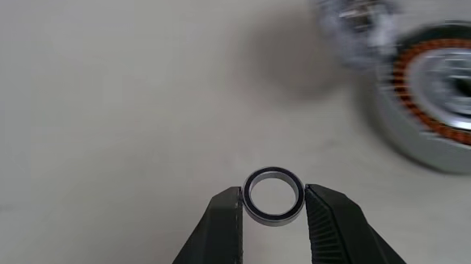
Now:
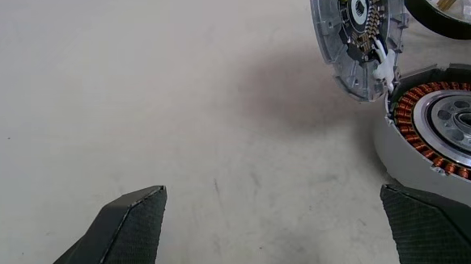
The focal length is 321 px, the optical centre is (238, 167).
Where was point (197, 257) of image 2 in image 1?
hidden
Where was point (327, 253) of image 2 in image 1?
hidden
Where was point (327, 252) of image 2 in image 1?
hidden
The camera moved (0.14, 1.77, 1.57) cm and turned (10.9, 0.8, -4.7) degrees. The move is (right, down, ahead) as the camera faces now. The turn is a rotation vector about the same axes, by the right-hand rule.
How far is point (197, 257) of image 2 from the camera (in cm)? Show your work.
In image 1: hidden, so can't triangulate
Depth ~ 12.7 cm
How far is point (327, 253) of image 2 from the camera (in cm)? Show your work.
In image 1: hidden, so can't triangulate
Depth ~ 12.7 cm
